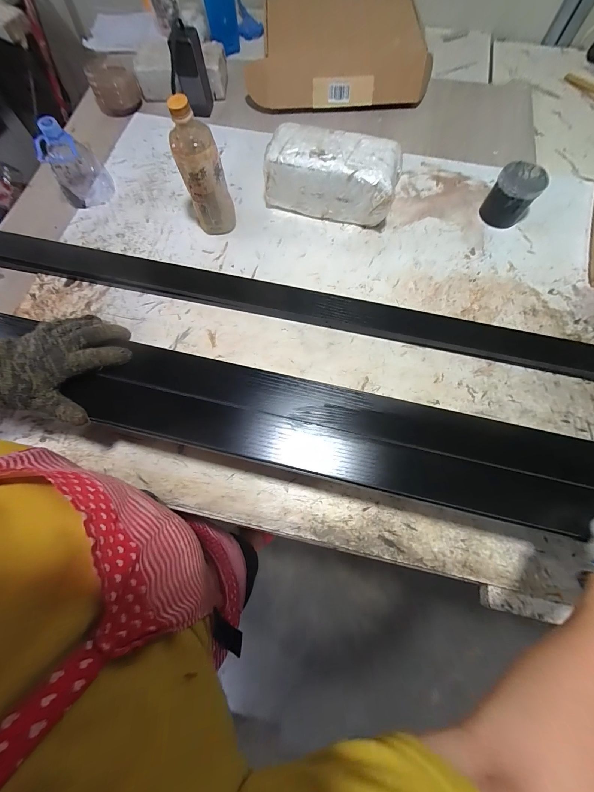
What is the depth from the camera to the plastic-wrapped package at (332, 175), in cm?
55.6
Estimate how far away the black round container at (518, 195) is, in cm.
56.7
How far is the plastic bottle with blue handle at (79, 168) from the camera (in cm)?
56.9
